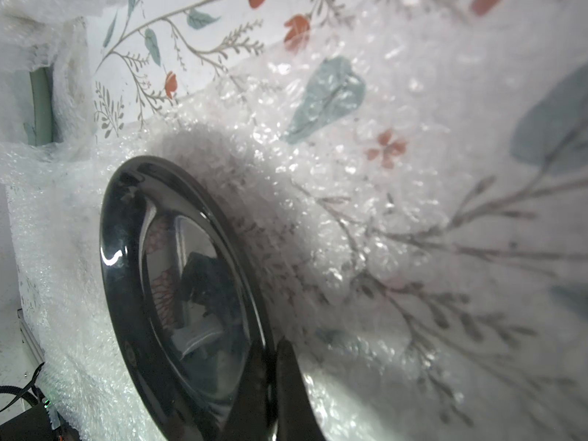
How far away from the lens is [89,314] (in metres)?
0.242

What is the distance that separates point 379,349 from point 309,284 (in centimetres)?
3.0

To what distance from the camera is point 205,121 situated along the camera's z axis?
0.381 feet

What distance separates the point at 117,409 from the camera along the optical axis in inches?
9.11

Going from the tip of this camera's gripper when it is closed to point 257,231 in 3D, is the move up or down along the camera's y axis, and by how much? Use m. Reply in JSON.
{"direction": "up", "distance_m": 0.045}

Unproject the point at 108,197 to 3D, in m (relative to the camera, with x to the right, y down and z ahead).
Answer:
(-0.111, -0.013, 0.138)

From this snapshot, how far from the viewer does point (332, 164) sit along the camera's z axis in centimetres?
8.6

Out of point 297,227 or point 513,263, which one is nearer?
point 513,263

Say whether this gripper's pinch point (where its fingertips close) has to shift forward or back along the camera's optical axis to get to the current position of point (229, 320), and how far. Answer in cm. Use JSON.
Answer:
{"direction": "forward", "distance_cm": 2.4}

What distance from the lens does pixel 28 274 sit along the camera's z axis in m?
0.397

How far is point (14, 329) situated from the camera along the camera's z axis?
0.523 m

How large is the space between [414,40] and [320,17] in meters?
0.032

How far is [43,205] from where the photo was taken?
291 mm

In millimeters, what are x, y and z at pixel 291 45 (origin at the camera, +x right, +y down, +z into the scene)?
(-1, -59, 88)

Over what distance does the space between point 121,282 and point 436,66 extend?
0.194 metres

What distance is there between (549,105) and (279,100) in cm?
7.3

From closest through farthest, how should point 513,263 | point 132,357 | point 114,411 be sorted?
point 513,263 → point 132,357 → point 114,411

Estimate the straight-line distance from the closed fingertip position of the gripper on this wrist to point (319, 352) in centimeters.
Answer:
1.9

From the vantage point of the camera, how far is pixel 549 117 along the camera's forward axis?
60 mm

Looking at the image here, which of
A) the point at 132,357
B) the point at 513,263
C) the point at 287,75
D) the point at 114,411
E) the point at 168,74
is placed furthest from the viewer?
the point at 114,411

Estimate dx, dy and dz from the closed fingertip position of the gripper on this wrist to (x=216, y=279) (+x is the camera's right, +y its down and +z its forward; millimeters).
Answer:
(-31, -22, 26)

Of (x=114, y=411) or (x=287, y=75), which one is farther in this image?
(x=114, y=411)

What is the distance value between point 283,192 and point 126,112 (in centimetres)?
13.3

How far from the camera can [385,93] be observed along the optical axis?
0.247 ft

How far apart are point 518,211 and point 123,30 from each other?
0.211 meters

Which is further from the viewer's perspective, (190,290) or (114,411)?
(114,411)

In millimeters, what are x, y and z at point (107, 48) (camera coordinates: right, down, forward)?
(-129, -111, 157)
